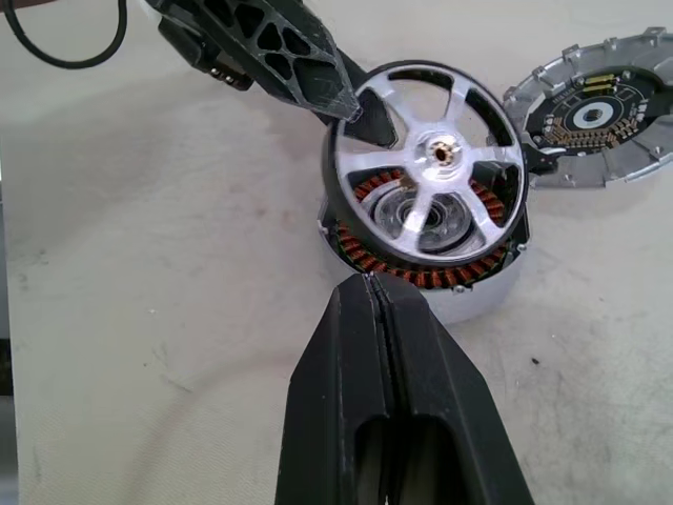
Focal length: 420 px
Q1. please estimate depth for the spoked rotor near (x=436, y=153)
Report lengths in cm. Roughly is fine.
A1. approx. 16 centimetres

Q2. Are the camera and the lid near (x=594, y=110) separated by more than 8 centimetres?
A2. yes

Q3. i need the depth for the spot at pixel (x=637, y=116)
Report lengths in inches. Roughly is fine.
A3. approx. 7 inches

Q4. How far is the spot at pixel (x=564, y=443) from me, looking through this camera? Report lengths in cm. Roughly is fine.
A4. approx. 14 centimetres

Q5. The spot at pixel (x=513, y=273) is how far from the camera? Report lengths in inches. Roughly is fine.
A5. approx. 7 inches

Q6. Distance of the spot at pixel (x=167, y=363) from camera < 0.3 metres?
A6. yes

